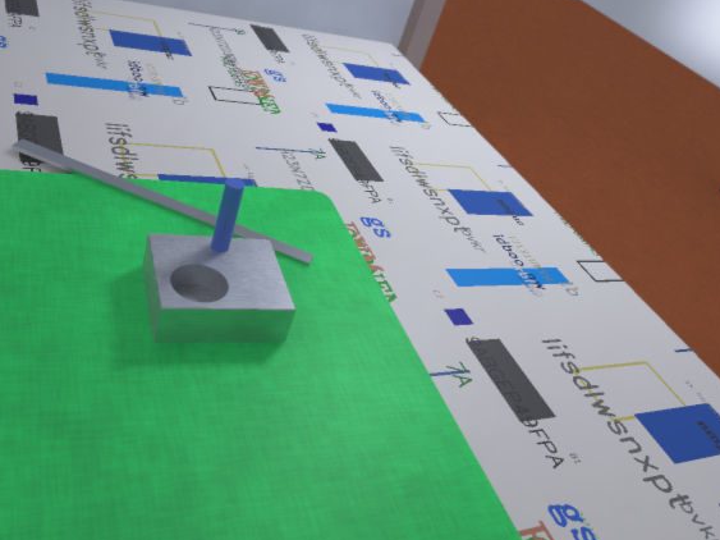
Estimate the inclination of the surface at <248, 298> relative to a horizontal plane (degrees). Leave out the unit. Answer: 0
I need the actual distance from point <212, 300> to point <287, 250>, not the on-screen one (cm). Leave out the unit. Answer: 9.4
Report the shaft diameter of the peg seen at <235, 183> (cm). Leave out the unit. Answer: 1.2
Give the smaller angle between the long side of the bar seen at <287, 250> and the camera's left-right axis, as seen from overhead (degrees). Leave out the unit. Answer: 13
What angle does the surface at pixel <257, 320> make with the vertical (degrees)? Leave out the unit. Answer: 0
